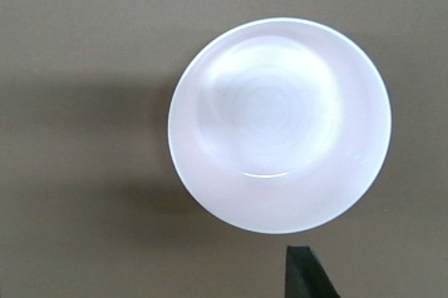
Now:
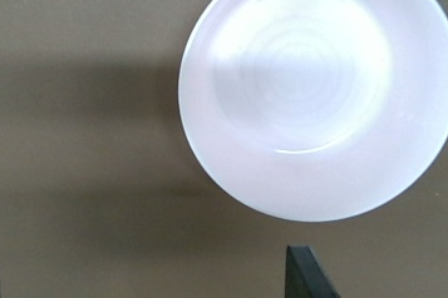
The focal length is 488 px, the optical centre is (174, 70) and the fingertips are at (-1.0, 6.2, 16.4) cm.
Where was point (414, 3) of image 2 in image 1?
[357, 63]
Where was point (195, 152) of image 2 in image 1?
[179, 175]
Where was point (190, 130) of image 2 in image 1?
[176, 157]
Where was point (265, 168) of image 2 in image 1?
[238, 189]
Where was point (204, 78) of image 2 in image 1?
[190, 115]
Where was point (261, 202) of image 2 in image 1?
[234, 217]
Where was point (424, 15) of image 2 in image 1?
[364, 73]
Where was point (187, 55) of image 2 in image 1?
[175, 97]
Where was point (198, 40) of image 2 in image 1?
[185, 85]
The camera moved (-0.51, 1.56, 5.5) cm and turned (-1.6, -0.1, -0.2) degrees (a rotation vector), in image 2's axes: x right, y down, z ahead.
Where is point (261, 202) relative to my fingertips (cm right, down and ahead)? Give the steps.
Same point in image 1: (234, 217)
Lens distortion: small
Corrected for the turn = (234, 217) rotated by (1.6, 0.1, 0.2) degrees = (234, 202)
Parallax in x = 234 - 261 = -27 px
Pixels from centre = 234 - 174 = 60 px
Depth = (focal length * move right - pixels from centre * move ahead) / parallax = (488 * (-0.51) - 60 * 5.5) / (-27) = (-248.88 - 330) / (-27) = -578.88 / (-27) = 21.4 cm
Right of the camera = (x - centre x) * depth / focal length = (261 - 174) * 21.4 / 488 = 3.8 cm
Down from the camera = (y - centre y) * depth / focal length = (202 - 70) * 21.4 / 488 = 5.8 cm
From the fingertips = (right, down, depth) - fingertips = (3.8, 5.8, 21.4) - (-1.0, 6.2, 16.4) = (4.8, -0.4, 5.0) cm
Between the fingers? no
